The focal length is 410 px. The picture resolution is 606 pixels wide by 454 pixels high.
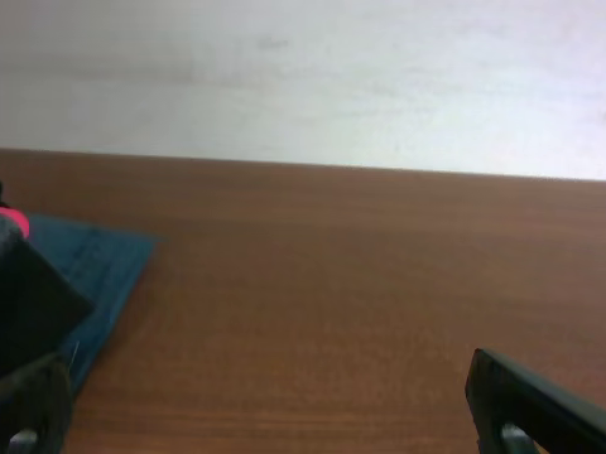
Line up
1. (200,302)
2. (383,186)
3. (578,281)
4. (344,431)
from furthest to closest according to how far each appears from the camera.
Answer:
(383,186)
(578,281)
(200,302)
(344,431)

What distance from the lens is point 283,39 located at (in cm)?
52.4

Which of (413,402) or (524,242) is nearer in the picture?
(413,402)

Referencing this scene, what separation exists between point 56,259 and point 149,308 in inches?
3.85

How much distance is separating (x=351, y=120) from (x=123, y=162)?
0.34m

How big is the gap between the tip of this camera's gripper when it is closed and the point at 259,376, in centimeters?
25.6

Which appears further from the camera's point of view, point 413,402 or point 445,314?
point 445,314

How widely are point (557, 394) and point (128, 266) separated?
1.258 ft

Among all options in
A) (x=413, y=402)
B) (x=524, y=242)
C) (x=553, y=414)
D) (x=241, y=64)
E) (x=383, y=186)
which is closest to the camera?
(x=553, y=414)

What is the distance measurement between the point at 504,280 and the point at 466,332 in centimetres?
9.5

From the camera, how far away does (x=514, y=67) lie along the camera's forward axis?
54.2cm

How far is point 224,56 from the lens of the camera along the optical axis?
536 mm

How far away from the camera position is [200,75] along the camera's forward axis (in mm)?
552

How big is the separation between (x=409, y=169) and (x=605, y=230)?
254mm

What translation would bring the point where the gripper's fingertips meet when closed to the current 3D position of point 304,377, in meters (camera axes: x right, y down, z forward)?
(0.009, 0.090, 0.241)

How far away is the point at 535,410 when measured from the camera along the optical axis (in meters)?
0.07

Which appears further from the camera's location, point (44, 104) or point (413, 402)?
point (44, 104)

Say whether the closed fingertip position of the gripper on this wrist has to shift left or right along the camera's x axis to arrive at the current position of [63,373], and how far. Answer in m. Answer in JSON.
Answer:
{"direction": "left", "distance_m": 0.046}

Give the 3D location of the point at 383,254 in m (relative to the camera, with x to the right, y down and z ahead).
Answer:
(0.089, 0.031, 0.470)

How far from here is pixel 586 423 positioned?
0.06 meters

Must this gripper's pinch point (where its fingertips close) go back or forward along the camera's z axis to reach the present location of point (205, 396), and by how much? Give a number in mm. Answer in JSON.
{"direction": "forward", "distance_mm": 220}

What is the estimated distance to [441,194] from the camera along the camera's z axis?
0.58 m

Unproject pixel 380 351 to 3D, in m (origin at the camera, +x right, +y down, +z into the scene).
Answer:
(0.067, 0.109, 0.364)

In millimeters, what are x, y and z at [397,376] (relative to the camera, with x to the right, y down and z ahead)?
(77, 124, 345)

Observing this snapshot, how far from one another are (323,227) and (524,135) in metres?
0.33

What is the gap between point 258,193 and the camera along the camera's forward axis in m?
0.55

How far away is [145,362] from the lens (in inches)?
13.14
